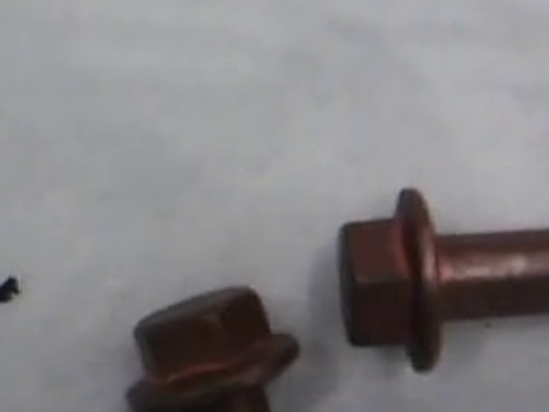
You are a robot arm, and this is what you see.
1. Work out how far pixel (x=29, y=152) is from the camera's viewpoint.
About 13.0 centimeters.
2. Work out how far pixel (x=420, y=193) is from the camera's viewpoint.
About 12.1 centimeters.
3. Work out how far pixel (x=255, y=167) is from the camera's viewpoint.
About 12.9 centimeters.
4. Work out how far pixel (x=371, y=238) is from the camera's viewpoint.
About 11.8 centimeters.
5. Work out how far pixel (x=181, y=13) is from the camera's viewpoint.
About 12.9 centimeters.
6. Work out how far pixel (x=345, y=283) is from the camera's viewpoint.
About 12.0 centimeters.
